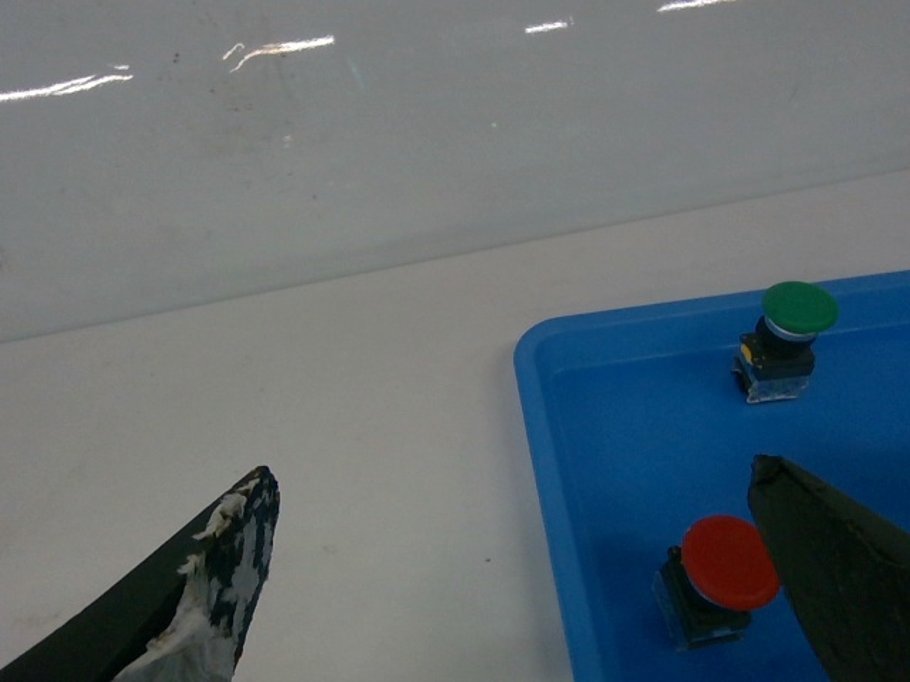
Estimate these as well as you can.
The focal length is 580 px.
The blue box at 533,372 lies roughly 10 inches from the fingertips.
Measured left/right from the fingertips, the red button at 728,564 sits 4 inches to the right.
In the gripper's forward direction, the gap from the tips to the green-capped button at 796,307 measures 8 inches.
The forward offset of the red button at 728,564 from the gripper's fingertips along the gripper's pointing direction is 3 inches.
Seen from the wrist camera, the green-capped button at 796,307 is offset from the fingertips by 7 inches to the right.
In the gripper's frame, the red button at 728,564 sits relative to its pointing line, up or down, at 5 inches down.
